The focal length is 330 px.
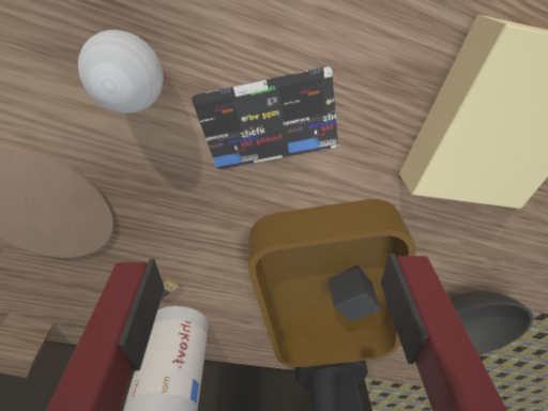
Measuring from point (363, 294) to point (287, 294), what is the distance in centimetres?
7.9

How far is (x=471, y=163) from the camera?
0.204m

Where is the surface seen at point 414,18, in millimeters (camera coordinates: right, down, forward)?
(76, -101, 177)

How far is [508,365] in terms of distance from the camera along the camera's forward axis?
2196 millimetres

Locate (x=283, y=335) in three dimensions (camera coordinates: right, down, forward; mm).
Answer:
(10, 144, 362)

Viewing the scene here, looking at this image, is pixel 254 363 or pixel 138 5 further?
pixel 254 363

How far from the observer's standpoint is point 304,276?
0.305m

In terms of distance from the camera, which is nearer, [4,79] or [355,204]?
[4,79]

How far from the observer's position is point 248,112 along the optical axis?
0.675 ft

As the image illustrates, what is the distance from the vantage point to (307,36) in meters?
0.180

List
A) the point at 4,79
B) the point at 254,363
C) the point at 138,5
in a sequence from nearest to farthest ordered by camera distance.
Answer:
the point at 138,5 → the point at 4,79 → the point at 254,363

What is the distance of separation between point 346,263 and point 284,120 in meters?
0.150

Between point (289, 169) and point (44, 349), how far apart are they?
54.1 centimetres

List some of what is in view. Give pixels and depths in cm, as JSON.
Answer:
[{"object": "coaster", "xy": [51, 206], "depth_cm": 24.2}, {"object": "box", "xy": [487, 120], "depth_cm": 18.6}, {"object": "bottle", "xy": [171, 363], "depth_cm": 28.8}, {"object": "block", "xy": [353, 293], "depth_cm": 28.0}, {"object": "card", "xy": [269, 118], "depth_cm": 20.8}, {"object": "tray", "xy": [310, 272], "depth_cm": 30.2}]

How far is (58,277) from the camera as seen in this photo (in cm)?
29.8

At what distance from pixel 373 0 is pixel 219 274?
24.0 centimetres

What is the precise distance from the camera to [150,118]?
20.6 cm

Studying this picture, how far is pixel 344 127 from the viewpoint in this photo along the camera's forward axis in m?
0.215
